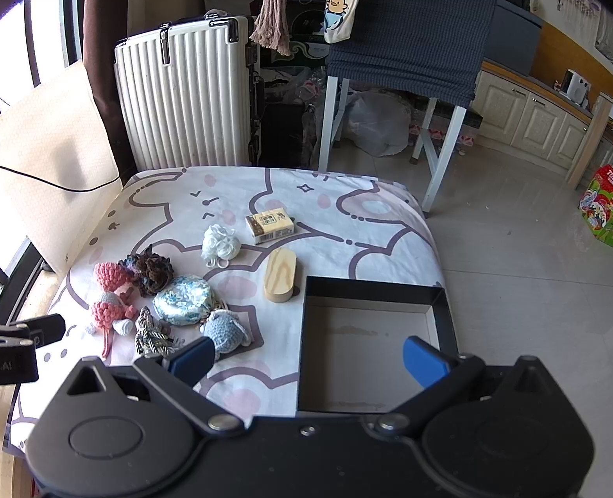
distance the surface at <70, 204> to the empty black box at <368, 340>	0.638 metres.
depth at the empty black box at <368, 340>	0.394 metres.
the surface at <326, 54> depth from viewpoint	1.090 metres.
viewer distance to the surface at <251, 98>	0.686 metres.
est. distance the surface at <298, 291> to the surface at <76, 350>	0.387 metres.
